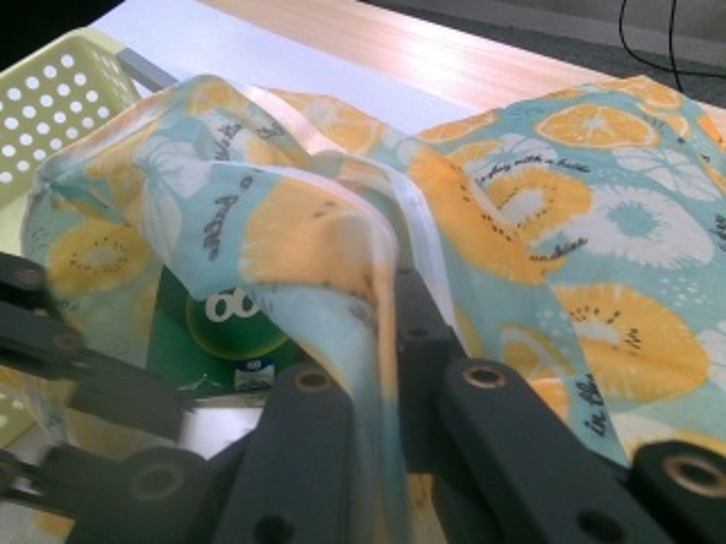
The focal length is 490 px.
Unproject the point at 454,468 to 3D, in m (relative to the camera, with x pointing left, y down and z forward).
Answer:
(-0.013, 0.028, 0.071)

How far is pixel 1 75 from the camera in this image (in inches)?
12.65

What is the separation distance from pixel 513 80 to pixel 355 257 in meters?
0.354

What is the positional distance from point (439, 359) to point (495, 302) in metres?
0.065

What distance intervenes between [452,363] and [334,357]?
19mm

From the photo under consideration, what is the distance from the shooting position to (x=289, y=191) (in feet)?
0.353

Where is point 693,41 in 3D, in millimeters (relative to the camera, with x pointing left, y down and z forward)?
(-844, -592, 1332)

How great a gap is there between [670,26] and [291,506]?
1.685 metres

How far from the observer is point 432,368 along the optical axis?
0.261 ft

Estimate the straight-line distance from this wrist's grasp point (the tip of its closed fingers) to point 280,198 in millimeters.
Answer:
31

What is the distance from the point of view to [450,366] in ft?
0.252

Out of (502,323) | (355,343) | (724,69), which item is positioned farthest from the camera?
(724,69)

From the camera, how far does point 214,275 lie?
0.341ft

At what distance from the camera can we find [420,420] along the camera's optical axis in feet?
0.261

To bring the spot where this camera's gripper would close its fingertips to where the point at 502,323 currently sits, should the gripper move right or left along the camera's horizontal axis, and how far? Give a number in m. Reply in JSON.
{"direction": "right", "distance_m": 0.039}

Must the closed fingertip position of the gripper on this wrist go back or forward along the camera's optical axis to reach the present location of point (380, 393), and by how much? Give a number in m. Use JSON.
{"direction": "back", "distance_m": 0.031}

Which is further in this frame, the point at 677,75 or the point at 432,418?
the point at 677,75

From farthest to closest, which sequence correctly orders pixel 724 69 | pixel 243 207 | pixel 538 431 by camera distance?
pixel 724 69 > pixel 243 207 > pixel 538 431

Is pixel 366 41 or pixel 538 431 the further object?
pixel 366 41

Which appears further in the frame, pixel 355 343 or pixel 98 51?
pixel 98 51

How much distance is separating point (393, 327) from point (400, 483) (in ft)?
0.083

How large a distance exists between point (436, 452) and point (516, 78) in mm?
381

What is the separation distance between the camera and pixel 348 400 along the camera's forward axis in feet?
0.225

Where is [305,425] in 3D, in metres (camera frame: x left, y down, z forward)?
(0.008, 0.020, 0.063)

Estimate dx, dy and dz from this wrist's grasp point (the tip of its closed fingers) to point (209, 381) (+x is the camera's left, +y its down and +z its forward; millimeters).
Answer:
(56, 32, 64)

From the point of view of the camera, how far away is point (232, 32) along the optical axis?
462 mm

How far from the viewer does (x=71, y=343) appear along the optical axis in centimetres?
12.7
